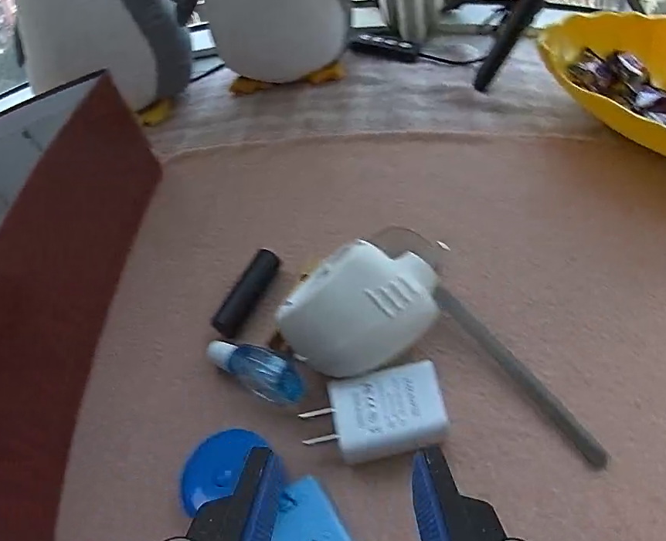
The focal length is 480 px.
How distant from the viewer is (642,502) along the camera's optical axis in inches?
6.47

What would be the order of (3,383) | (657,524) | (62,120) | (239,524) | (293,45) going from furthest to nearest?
(293,45) > (62,120) > (3,383) > (657,524) > (239,524)

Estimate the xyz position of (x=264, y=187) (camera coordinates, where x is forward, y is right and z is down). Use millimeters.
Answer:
(327, -47, -58)

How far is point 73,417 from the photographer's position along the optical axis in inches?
9.33

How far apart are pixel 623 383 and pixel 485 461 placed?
83mm

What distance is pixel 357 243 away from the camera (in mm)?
207

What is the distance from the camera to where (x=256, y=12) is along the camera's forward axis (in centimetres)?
35.1

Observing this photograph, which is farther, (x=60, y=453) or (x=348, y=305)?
(x=60, y=453)

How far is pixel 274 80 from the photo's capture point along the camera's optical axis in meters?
0.403

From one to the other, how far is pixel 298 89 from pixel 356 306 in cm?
27.7

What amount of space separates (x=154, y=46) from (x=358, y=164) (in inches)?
9.09

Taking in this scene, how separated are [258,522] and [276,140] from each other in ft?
1.035

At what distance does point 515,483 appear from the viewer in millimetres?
184

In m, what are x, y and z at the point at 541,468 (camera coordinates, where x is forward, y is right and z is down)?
(0.186, 0.094, 0.086)

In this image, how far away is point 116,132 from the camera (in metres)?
0.298

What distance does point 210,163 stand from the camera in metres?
0.358

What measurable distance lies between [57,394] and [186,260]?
118 mm

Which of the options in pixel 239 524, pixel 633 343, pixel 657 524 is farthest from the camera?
pixel 633 343

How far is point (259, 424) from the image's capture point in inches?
8.79

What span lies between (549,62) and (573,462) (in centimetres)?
26.2

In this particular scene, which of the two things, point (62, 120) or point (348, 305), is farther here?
point (62, 120)

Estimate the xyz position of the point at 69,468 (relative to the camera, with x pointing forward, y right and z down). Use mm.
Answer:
(223, -151, 107)

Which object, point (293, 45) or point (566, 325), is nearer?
point (566, 325)
